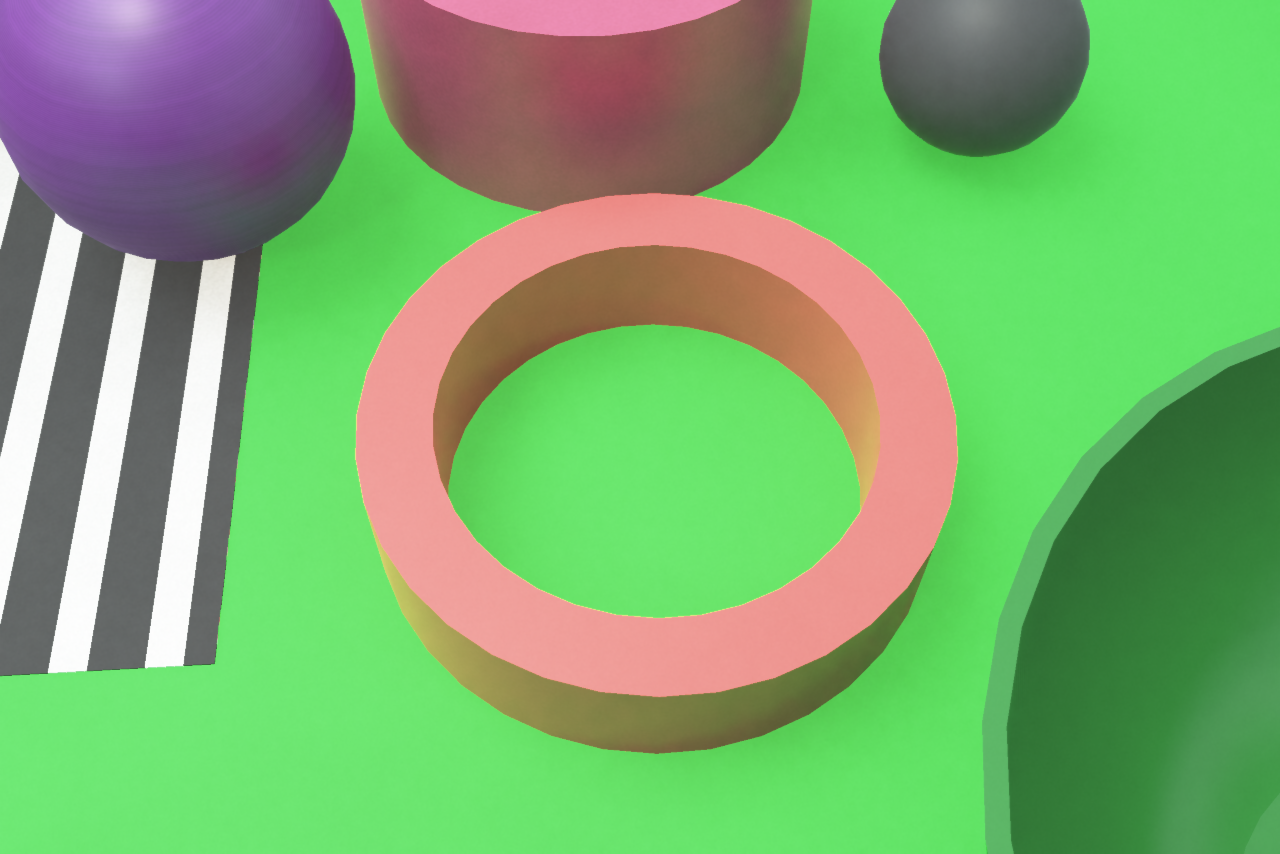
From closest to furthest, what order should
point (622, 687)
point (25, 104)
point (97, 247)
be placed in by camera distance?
1. point (622, 687)
2. point (25, 104)
3. point (97, 247)

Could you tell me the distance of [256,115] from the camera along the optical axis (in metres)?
0.24

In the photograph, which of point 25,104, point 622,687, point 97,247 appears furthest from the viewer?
point 97,247

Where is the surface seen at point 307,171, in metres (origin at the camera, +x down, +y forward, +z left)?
(-0.047, 0.256, 0.062)

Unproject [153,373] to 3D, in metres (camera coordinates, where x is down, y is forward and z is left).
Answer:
(-0.010, 0.269, 0.094)

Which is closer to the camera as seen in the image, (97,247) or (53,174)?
(53,174)

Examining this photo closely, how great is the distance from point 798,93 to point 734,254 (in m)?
0.07

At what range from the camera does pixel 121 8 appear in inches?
9.13

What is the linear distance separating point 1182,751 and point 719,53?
149 mm

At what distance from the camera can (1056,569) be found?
0.19 meters

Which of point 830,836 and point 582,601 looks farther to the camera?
point 582,601

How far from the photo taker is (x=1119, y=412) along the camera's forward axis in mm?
266

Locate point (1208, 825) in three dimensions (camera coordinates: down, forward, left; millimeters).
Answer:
(62, 216, -89)

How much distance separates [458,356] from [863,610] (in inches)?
3.32

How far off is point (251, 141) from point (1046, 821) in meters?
0.17

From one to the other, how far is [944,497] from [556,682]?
7.0cm

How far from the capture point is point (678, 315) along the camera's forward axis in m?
0.27

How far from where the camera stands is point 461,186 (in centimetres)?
29.6

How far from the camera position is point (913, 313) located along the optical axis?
27.9 centimetres

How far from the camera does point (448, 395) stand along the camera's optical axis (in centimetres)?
24.6

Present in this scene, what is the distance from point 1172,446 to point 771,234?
0.09m

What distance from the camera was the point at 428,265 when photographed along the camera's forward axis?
28.5 centimetres
